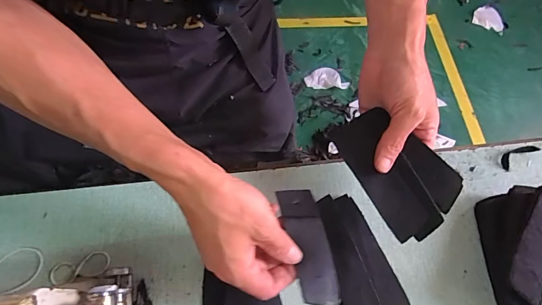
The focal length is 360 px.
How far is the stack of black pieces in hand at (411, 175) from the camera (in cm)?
34.8
